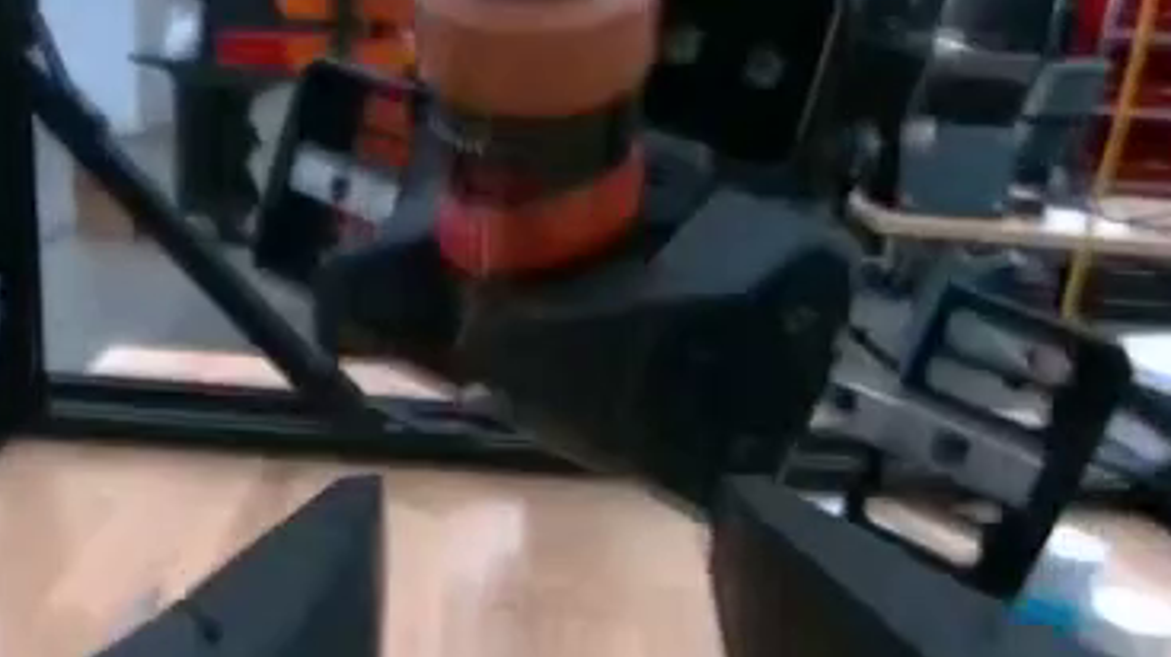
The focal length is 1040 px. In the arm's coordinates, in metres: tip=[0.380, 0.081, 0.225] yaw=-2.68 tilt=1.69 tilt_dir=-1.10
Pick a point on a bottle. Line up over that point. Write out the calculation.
Bottle: pixel (537, 62)
Where the gripper would land: below the picture
Error right in the picture ≈ 0.002 m
Error up in the picture ≈ 0.066 m
Picture right, in the arm's axes = (cos(yaw), sin(yaw)) = (cos(-2.68), sin(-2.68)) = (-0.895, -0.445)
Picture up, in the arm's axes = (-sin(yaw), cos(yaw)) = (0.445, -0.895)
Move = error right × picture right + error up × picture up = 0.002 × (-0.895, -0.445) + 0.066 × (0.445, -0.895) = (0.028, -0.060) m
New position = tip + move = (0.380, 0.081) + (0.028, -0.060) = (0.408, 0.021) m
Distance to move = √(0.028² + (-0.060)²) = 0.066 m
Lined up before the move (within 0.02 m)? 0.066 ≥ 0.02, so no
